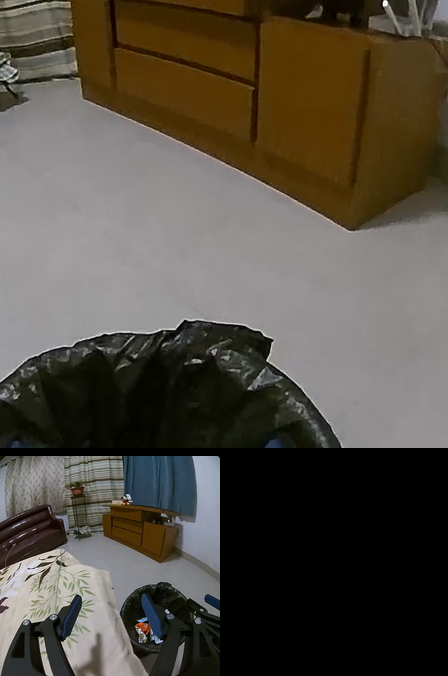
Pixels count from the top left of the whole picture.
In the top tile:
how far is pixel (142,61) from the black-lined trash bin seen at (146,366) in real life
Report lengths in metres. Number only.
1.57
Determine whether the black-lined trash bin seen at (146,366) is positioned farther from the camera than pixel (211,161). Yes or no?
no
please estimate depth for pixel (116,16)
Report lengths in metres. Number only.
1.73
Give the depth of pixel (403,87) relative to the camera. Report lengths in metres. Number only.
1.22
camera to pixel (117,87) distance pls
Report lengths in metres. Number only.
1.89
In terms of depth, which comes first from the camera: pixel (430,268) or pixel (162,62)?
pixel (430,268)
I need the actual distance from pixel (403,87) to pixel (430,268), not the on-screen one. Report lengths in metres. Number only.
0.45
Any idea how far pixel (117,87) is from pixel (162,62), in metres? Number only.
0.32
